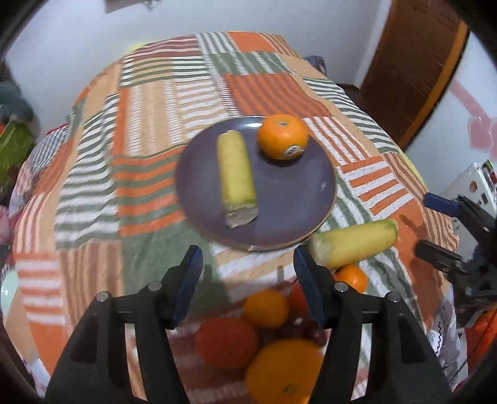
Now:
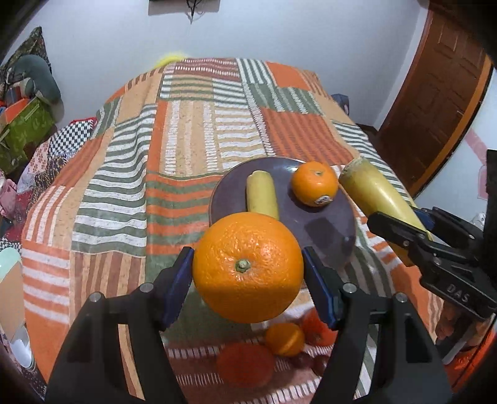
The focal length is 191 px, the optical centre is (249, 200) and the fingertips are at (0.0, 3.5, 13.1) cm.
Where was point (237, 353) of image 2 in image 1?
[216, 330]
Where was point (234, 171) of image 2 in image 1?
[198, 139]
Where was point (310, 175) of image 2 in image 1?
[274, 127]
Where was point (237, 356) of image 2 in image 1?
[217, 334]
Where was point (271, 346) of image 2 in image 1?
[253, 319]
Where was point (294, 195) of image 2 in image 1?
[263, 153]
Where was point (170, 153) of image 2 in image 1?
[135, 135]
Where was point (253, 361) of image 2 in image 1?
[235, 338]
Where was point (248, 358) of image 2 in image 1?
[230, 335]
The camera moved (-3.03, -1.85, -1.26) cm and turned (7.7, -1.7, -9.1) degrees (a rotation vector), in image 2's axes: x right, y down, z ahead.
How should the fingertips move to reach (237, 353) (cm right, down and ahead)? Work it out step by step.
In image 1: (216, 330)
Lens distortion: too large to triangulate
Estimated depth: about 11.7 cm
Right of the camera: about -1.0 cm
Down from the camera: about 12.2 cm
Offset = (right, down, depth) - fingertips = (-1.0, 12.2, 11.7) - (0.0, 3.5, 13.1) = (-1.0, 8.7, -1.4) cm
Is that point where the fingertips would close? no
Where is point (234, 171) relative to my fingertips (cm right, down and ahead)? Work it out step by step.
In image 1: (198, 139)
Lens distortion: too large to triangulate
Estimated depth: about 26.4 cm
Right of the camera = (x - centre x) * depth / focal length = (234 - 249) * 26.4 / 191 = -2.1 cm
Down from the camera = (y - centre y) * depth / focal length = (171 - 200) * 26.4 / 191 = -4.0 cm
Offset = (right, down, depth) - fingertips = (-2.1, -4.0, 26.4) - (0.0, 3.5, 13.1) = (-2.1, -7.5, 13.3) cm
Is that point where the fingertips would close? no
